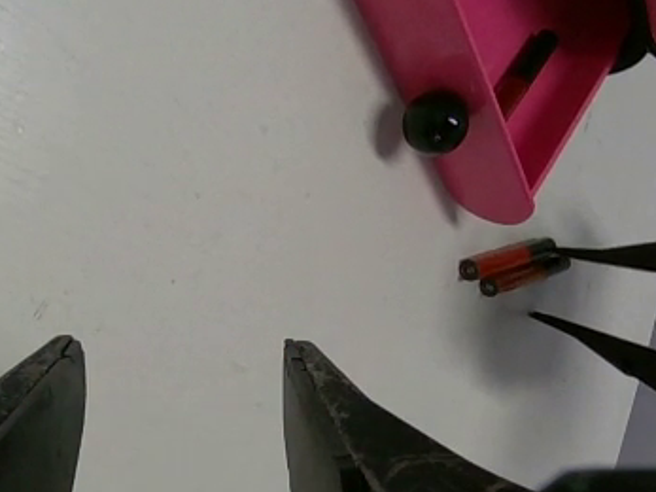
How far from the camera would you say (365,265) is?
379 millimetres

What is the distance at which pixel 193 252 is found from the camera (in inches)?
11.31

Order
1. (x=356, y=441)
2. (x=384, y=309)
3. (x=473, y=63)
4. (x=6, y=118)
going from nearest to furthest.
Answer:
(x=356, y=441) < (x=6, y=118) < (x=473, y=63) < (x=384, y=309)

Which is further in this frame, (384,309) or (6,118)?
(384,309)

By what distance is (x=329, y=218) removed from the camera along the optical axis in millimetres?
352

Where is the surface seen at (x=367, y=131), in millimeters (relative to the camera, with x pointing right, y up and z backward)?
(18, 55, -366)

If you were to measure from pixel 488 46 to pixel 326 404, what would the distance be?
0.356 m

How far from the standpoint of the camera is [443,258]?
0.438 metres

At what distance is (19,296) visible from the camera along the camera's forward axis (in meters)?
0.229

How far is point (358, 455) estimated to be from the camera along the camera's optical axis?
0.287 ft

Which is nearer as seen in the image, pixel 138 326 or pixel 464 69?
pixel 138 326

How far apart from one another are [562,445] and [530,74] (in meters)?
0.323

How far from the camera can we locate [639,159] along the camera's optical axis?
26.31 inches

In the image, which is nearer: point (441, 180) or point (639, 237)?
point (441, 180)

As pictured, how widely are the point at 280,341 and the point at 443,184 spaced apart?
0.144 metres

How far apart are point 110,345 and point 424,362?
22.2cm

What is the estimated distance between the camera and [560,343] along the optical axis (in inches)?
23.15

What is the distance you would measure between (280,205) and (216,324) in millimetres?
60

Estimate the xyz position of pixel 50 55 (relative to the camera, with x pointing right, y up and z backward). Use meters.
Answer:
(-0.088, 0.061, -0.228)

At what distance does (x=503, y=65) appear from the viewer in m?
0.441

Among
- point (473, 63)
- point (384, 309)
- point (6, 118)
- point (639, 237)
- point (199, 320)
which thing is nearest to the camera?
point (6, 118)

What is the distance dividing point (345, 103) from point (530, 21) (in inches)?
6.35

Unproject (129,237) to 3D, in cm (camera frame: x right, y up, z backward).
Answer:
(-7.2, 0.3, -26.2)
